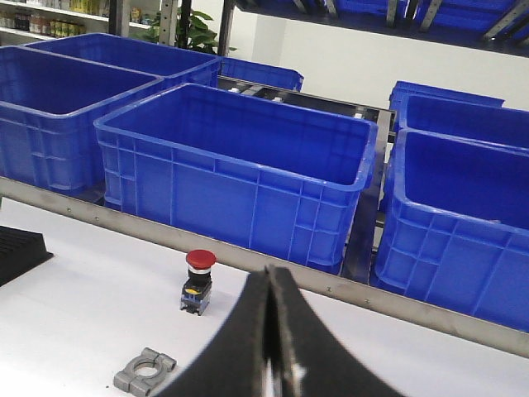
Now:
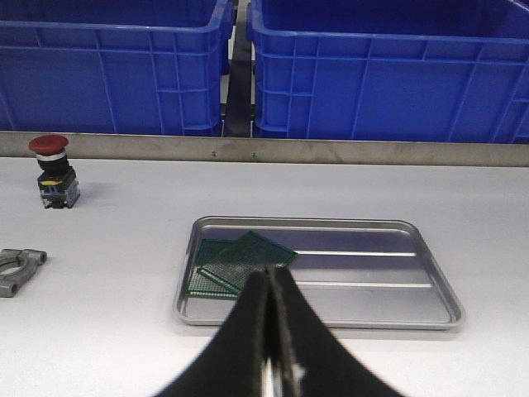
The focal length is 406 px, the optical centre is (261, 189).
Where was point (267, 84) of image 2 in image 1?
[396, 243]
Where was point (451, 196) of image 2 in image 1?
out of view
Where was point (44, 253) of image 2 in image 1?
[174, 362]
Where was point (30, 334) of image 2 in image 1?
out of view
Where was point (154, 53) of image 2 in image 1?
[301, 196]
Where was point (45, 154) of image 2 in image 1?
[196, 267]
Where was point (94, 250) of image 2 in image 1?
hidden
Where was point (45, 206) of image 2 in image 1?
[181, 307]
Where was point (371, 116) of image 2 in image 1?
[498, 299]
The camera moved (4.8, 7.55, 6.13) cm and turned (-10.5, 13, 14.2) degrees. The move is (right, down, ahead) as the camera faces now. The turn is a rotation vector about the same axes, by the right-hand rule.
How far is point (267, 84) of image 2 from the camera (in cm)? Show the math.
Same point in image 1: (396, 243)
Lens distortion: small
Without the rotation = (396, 243) rotated by (10.5, -13, -14.2) degrees = (299, 146)
Parallax in y = 146 - 84 = 62 px
Pixels from centre = 146 - 189 = -43 px
Depth = (focal length * move down - pixels from centre * move ahead) / parallax = (406 * 7.55 - (-43) * 6.13) / 62 = (3065.3 - (-263.59)) / 62 = 3328.89 / 62 = 53.7 cm
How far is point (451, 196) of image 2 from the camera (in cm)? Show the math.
Same point in image 1: out of view, so can't triangulate
Estimated depth: about 52.0 cm
